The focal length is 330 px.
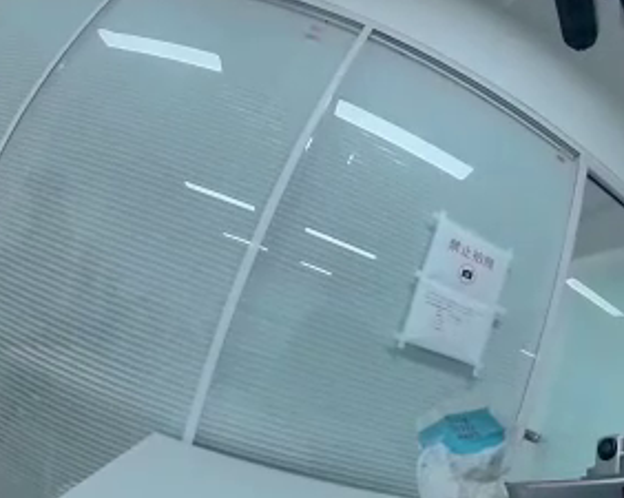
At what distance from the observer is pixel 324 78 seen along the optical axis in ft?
4.061

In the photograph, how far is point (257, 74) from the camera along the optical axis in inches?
48.34

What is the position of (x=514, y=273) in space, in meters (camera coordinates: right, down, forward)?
(0.739, 0.060, 1.092)

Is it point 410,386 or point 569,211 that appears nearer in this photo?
point 410,386

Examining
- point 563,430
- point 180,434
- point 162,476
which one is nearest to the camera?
point 162,476

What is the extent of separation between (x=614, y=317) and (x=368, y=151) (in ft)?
4.381

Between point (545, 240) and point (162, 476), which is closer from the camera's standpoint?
point (162, 476)

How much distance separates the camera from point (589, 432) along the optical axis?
0.986 m

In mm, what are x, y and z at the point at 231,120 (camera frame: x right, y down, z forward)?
(-276, -434, 1173)

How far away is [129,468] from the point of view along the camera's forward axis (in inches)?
25.03

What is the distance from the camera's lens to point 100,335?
97.7 centimetres

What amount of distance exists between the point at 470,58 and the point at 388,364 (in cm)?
133.1

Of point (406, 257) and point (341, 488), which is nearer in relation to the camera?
point (341, 488)

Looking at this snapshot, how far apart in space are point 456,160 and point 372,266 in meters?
0.533

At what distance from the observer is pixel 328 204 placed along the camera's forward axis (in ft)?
3.647

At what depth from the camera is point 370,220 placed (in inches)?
43.59

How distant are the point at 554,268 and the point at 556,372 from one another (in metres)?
0.437

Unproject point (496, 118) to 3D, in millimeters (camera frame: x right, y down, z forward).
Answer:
(723, -581, 1261)

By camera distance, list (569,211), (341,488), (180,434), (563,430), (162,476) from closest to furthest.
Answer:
(162,476), (341,488), (180,434), (563,430), (569,211)

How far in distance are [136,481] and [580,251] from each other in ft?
5.720

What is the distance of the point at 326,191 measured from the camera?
1123 mm

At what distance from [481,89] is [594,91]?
78.3 centimetres

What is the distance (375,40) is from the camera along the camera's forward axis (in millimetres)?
1306
